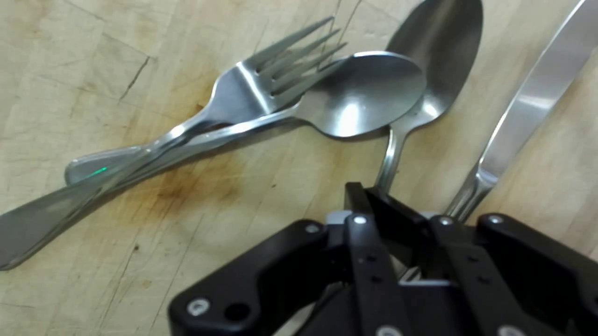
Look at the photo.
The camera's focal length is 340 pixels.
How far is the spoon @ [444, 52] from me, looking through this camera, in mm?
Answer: 164 mm
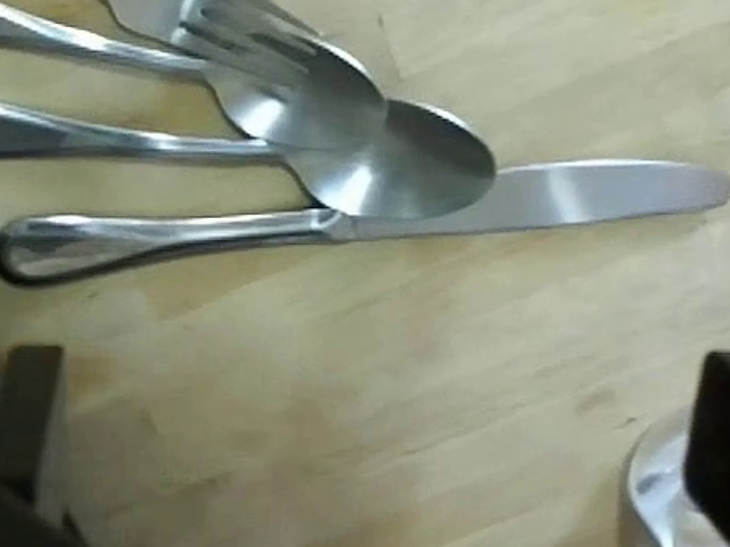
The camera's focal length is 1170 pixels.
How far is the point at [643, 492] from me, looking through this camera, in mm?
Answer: 473 mm
